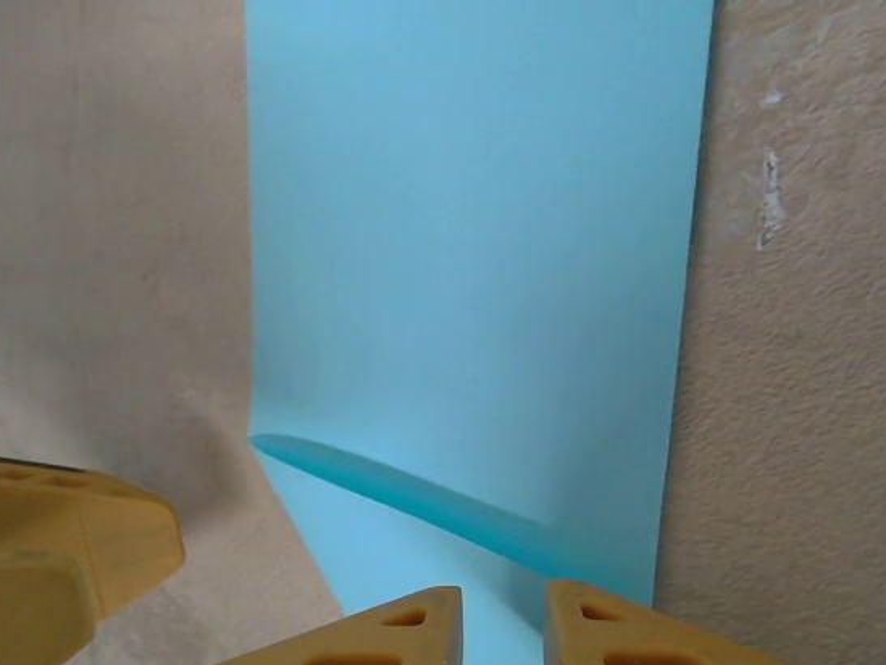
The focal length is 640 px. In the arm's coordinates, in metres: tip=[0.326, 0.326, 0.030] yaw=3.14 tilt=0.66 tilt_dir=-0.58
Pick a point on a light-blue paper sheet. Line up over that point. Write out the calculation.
Light-blue paper sheet: at (475, 165)
Where the gripper would land: (561, 572)
Gap right in the image ~ -0.015 m
Gap up in the image ~ 0.068 m
Image right, in the arm's axes = (cos(yaw), sin(yaw)) = (cos(3.14), sin(3.14)) = (-1.000, 0.002)
Image up, in the arm's axes = (-sin(yaw), cos(yaw)) = (-0.002, -1.000)
Move = gap right * image right + gap up * image up = -0.015 * (-1.000, 0.002) + 0.068 * (-0.002, -1.000) = (0.015, -0.068) m
Target = tip + move = (0.326, 0.326) + (0.015, -0.068) = (0.341, 0.258) m
Length of the move = sqrt(0.015**2 + (-0.068)**2) = 0.070 m
Already lined up (within 0.02 m)? 0.070 >= 0.02, so no
